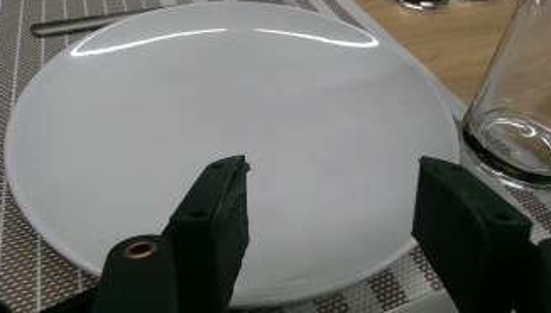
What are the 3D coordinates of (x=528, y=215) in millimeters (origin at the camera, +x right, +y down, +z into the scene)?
(117, 27, 162)

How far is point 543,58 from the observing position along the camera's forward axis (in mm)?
133

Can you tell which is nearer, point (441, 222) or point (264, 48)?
point (441, 222)

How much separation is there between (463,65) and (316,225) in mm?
179

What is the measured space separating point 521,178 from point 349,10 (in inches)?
7.45

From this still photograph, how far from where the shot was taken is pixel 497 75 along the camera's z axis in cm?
15.2

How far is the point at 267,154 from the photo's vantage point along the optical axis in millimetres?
172

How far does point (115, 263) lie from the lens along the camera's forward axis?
0.208ft

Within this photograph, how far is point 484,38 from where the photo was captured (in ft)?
0.916

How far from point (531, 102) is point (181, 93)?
0.163 metres

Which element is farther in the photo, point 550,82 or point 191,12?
point 191,12

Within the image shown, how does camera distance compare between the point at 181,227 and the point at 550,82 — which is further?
the point at 550,82

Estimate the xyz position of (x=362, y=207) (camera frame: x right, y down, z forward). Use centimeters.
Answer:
(3.7, 2.2, 15.3)

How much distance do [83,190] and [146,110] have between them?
0.054 m

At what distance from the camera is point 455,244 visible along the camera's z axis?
0.244ft

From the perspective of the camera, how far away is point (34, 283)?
0.131 meters

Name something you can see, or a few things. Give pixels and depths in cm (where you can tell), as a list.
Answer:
- white plate (225, 120): 18.6 cm
- glass (529, 105)
- fork (109, 19)

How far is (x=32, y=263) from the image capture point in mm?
136
